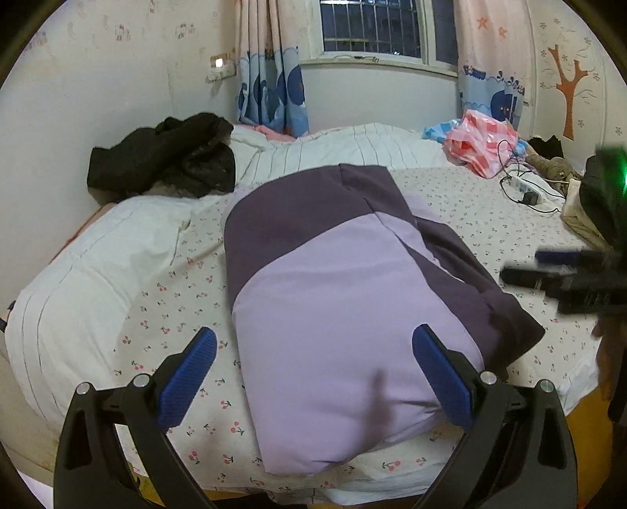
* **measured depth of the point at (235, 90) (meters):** 0.96
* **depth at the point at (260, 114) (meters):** 0.98
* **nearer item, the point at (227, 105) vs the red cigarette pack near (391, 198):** not found
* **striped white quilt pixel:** (333, 153)
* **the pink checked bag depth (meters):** 0.74
